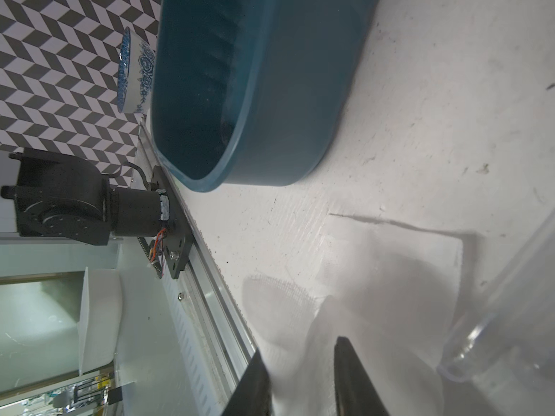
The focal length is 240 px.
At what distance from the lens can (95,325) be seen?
498mm

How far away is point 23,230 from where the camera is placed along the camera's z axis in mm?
240

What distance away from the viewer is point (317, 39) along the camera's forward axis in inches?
4.01

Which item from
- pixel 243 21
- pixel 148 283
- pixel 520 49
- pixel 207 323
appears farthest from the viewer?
pixel 148 283

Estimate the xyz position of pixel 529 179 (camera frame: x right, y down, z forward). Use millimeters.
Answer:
(84, -9, 77)

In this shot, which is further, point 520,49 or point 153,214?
point 153,214

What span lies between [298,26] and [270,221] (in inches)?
4.46

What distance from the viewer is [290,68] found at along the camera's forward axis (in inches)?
3.91

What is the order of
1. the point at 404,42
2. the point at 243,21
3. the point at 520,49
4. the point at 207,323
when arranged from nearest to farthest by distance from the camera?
the point at 520,49 < the point at 404,42 < the point at 243,21 < the point at 207,323

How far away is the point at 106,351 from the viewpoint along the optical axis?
21.30 inches

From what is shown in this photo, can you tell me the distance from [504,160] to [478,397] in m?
0.080

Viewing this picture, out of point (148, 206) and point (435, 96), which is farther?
point (148, 206)

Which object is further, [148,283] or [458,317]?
[148,283]

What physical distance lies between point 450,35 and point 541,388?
12.5 cm

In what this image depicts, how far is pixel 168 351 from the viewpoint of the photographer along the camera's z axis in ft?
1.017

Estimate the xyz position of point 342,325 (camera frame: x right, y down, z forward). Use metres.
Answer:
(0.035, 0.059, 0.124)

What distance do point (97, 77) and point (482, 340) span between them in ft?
2.088

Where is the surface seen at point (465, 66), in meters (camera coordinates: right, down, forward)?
(0.075, -0.052, 0.094)

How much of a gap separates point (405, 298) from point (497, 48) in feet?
0.318

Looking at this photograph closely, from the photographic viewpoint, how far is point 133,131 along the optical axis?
0.544 m

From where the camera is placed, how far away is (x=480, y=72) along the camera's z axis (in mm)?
90

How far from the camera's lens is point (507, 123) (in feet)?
0.271

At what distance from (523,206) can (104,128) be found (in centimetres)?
64.6
